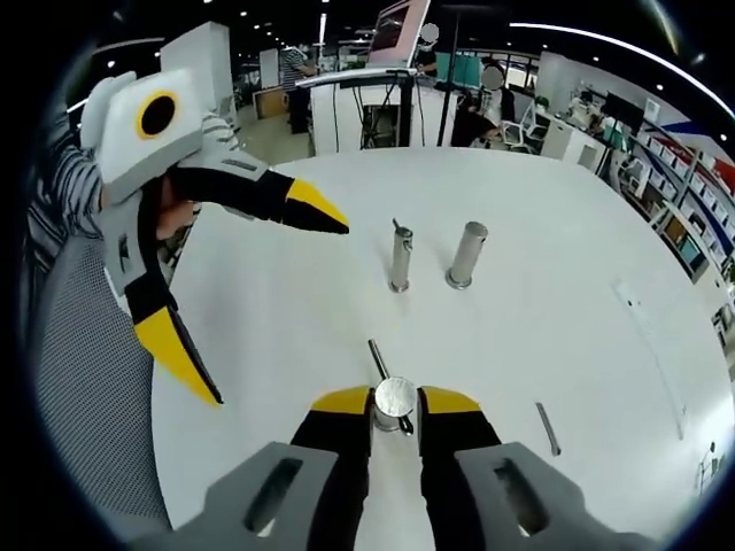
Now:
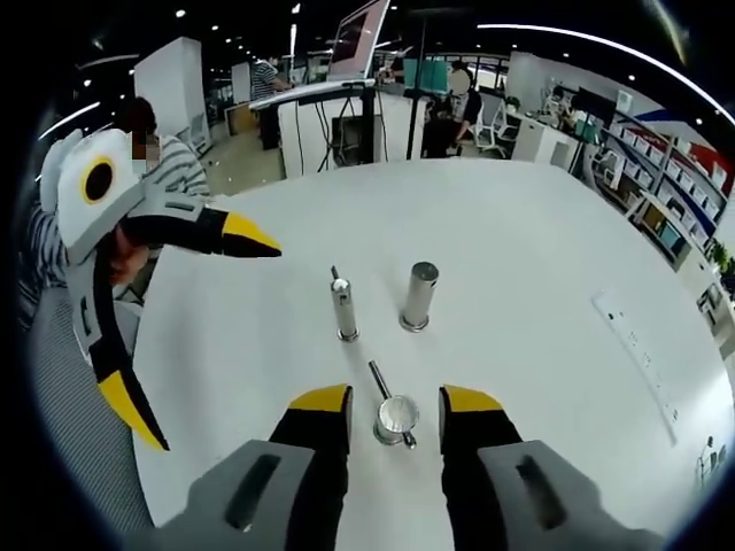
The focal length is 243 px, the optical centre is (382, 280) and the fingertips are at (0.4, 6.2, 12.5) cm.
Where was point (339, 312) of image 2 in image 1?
[397, 259]
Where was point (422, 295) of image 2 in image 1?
[470, 252]
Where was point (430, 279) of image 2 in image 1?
[481, 235]
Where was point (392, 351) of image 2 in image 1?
[438, 305]
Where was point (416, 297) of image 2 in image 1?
[465, 254]
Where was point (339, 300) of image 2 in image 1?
[402, 245]
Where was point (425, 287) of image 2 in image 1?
[475, 243]
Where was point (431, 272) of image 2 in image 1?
[481, 230]
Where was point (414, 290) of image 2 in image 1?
[464, 247]
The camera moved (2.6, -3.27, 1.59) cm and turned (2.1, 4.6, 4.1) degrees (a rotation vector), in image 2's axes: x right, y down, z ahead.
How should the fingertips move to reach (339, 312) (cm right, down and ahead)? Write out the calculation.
Same point in image 1: (397, 259)
Lens distortion: small
With the camera's turn undone = (397, 259) rotated by (-2.1, -4.6, -4.1) degrees = (376, 268)
Shift in y = 268 - 312 = -44 px
Pixels from centre = 268 - 280 = -12 px
Depth = (focal length * move down - pixels from centre * move ahead) / shift = (243 * (-3.27) - (-12) * 1.59) / (-44) = (-794.61 - (-19.08)) / (-44) = -775.53 / (-44) = 17.6 cm
Right of the camera = (x - centre x) * depth / focal length = (339 - 382) * 17.6 / 243 = -3.1 cm
Down from the camera = (y - centre y) * depth / focal length = (312 - 280) * 17.6 / 243 = 2.3 cm
From the fingertips = (right, down, depth) - fingertips = (-3.1, 2.3, 17.6) - (0.4, 6.2, 12.5) = (-3.5, -3.9, 5.1) cm
Between the fingers? no
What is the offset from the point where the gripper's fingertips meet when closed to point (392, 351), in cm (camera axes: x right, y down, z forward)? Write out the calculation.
Same point in image 1: (438, 305)
Lens distortion: small
With the camera's turn undone = (438, 305) rotated by (-2.1, -4.6, -4.1) degrees = (420, 310)
Shift in y = 310 - 351 = -41 px
Pixels from centre = 310 - 280 = 30 px
Depth = (focal length * move down - pixels from centre * move ahead) / shift = (243 * (-3.27) - 30 * 1.59) / (-41) = (-794.61 - 47.7) / (-41) = -842.31 / (-41) = 20.5 cm
Right of the camera: about 0.8 cm
Down from the camera: about 6.2 cm
From the fingertips = (right, down, depth) - fingertips = (0.8, 6.2, 20.5) - (0.4, 6.2, 12.5) = (0.4, 0.0, 8.0) cm
Between the fingers? no
